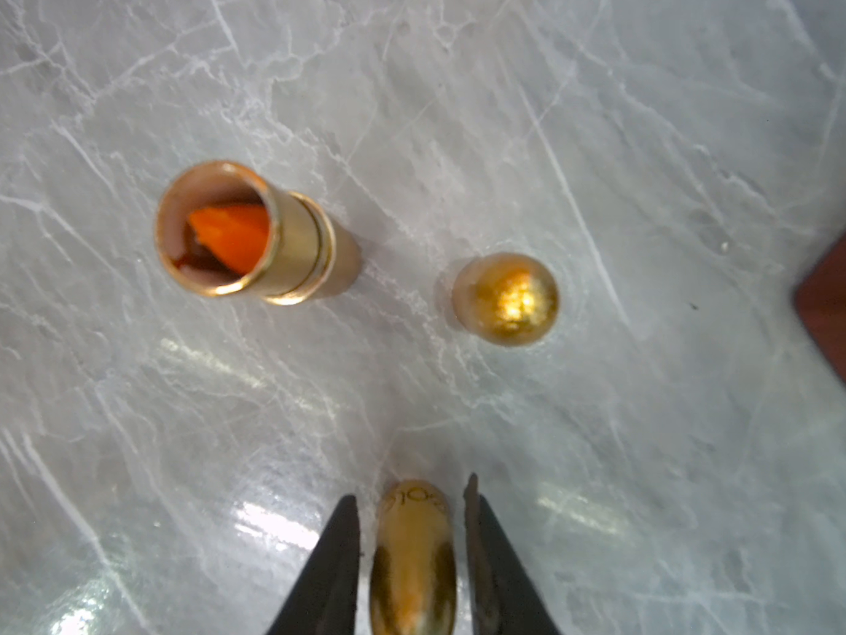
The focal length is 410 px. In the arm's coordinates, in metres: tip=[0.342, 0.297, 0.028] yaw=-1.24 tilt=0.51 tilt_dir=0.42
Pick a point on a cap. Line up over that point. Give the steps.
Cap: at (415, 572)
Where the gripper would land: (416, 517)
Error right in the picture ≈ 0.002 m
Error up in the picture ≈ -0.002 m
Picture right, in the arm's axes = (cos(yaw), sin(yaw)) = (cos(-1.24), sin(-1.24)) = (0.325, -0.946)
Picture up, in the arm's axes = (-sin(yaw), cos(yaw)) = (0.946, 0.325)
Move = error right × picture right + error up × picture up = 0.002 × (0.325, -0.946) + (-0.002) × (0.946, 0.325) = (-0.001, -0.003) m
New position = tip + move = (0.342, 0.297) + (-0.001, -0.003) = (0.341, 0.294) m
Length of the move = √((-0.001)² + (-0.003)²) = 0.003 m
Lined up already (within 0.02 m)? 0.003 < 0.02, so yes
